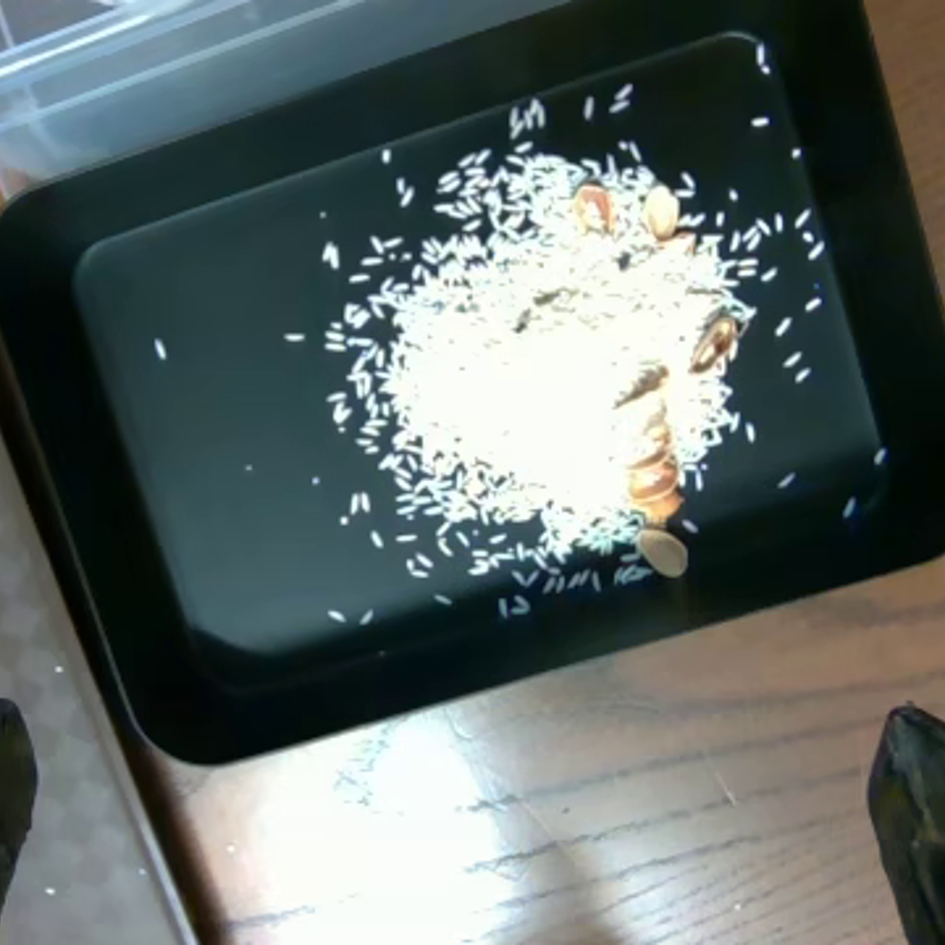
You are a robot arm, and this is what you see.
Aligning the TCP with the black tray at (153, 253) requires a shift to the left.
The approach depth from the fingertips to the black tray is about 22.5 cm.
